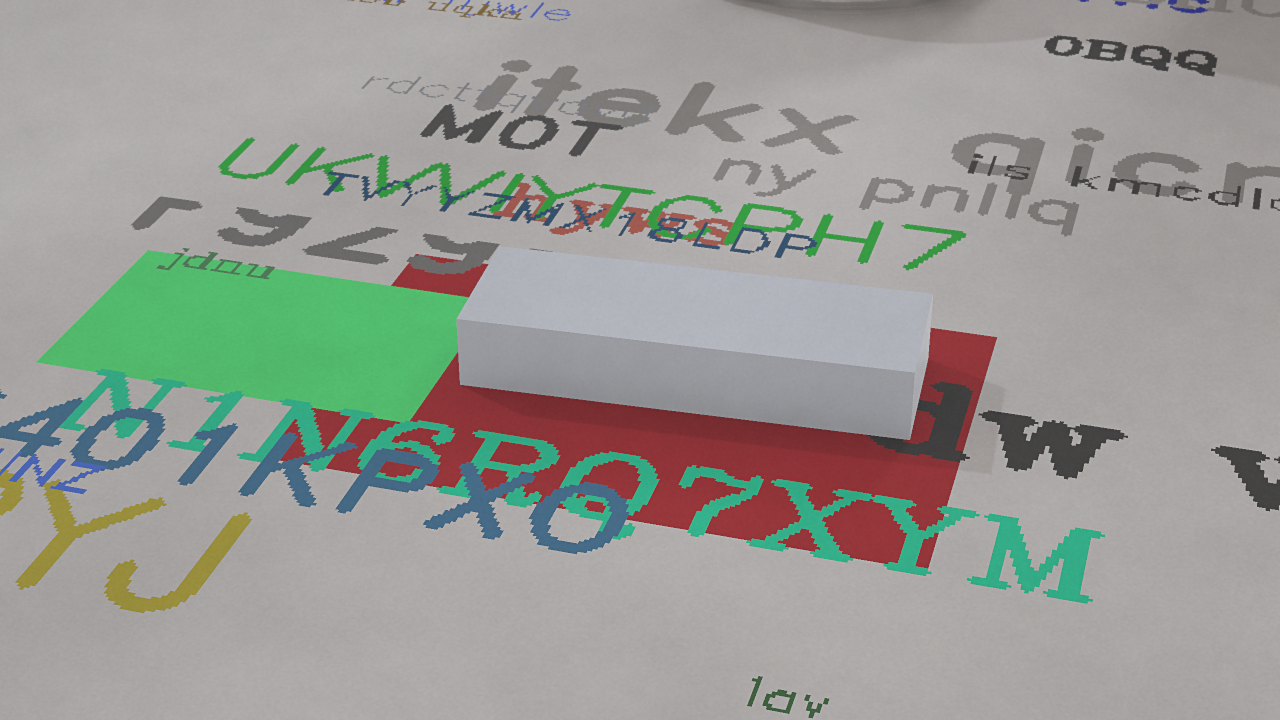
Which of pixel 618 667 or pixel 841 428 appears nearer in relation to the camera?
pixel 618 667

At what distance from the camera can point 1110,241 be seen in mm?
470

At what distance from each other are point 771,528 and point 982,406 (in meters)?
0.057

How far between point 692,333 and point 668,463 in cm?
2.6

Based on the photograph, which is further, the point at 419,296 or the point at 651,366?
the point at 419,296

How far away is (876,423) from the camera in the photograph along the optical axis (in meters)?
0.405

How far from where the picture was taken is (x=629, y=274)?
0.429 m

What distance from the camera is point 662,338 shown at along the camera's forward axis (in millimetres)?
408

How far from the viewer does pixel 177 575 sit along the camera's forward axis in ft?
1.218

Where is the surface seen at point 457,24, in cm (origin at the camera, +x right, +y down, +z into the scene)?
(-4.8, -8.8, 57.2)

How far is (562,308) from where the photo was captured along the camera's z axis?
1.370 feet

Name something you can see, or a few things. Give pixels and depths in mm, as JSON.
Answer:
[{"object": "block", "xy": [697, 341], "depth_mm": 407}]

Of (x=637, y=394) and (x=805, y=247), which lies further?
(x=805, y=247)

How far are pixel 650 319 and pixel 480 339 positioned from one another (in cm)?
3.3

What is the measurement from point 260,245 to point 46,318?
0.050m

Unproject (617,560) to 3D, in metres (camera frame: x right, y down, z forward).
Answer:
(-0.004, 0.034, 0.374)

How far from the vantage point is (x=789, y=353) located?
1.323 feet

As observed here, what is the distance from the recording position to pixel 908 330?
16.15 inches
